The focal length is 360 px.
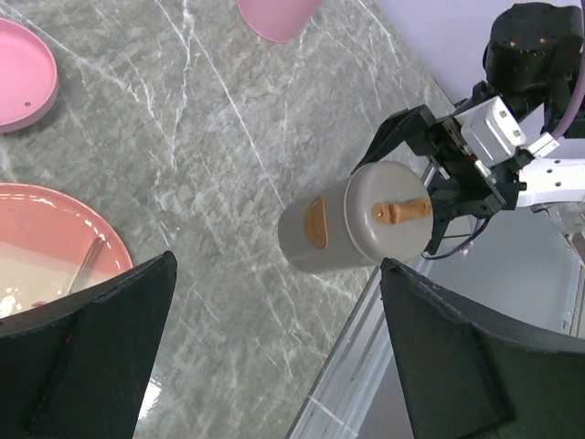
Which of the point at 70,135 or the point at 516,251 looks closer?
the point at 70,135

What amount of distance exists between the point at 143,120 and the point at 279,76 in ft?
0.703

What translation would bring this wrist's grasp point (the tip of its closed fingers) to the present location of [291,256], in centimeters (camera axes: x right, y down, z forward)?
(0.6, 2.6, 29.8)

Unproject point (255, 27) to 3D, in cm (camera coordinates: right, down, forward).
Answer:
(-5.2, -27.9, 51.2)

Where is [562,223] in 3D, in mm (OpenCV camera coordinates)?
(670, 4, 873)

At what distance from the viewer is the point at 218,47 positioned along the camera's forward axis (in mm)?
479

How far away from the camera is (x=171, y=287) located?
14.6cm

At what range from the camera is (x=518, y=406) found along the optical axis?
61mm

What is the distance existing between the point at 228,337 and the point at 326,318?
0.462ft

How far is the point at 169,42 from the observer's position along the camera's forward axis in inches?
17.50

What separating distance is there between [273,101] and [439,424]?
47.8cm

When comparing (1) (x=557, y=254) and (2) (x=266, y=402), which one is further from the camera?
(1) (x=557, y=254)

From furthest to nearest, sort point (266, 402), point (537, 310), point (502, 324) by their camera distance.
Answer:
point (537, 310)
point (266, 402)
point (502, 324)

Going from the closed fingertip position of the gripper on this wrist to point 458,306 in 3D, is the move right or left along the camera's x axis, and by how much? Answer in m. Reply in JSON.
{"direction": "right", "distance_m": 0.050}

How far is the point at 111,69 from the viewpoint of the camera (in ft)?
1.317

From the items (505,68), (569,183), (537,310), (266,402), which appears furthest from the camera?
(537,310)

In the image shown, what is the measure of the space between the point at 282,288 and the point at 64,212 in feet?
0.840

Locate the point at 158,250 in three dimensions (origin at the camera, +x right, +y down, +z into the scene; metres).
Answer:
(-0.144, 0.031, 0.389)

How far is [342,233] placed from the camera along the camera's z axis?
349mm

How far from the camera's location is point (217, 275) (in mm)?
417

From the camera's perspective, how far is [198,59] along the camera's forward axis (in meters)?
0.461

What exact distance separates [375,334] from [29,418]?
19.59 inches

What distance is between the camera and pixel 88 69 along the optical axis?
388 millimetres

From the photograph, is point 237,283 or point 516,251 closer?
point 237,283

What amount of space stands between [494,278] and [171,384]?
2.017ft

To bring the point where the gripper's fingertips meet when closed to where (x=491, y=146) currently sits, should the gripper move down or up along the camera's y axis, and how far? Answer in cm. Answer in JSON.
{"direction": "up", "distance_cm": 7.8}

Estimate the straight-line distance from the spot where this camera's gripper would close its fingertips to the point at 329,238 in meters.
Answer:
0.222
